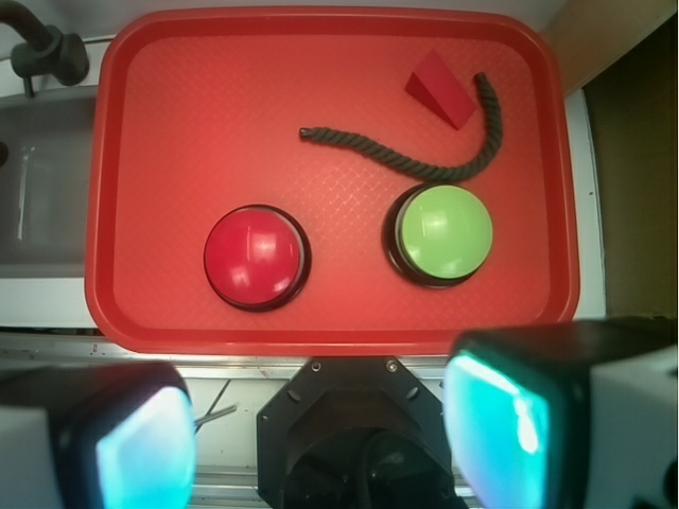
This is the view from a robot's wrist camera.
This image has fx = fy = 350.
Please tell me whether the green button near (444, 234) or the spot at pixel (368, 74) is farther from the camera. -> spot at pixel (368, 74)
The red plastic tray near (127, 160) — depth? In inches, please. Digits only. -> 12.0
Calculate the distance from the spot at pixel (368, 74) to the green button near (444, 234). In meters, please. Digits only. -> 0.163
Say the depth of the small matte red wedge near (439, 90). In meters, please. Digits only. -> 0.300
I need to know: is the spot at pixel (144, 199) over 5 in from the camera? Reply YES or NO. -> YES.
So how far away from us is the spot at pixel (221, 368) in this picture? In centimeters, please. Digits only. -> 30.4
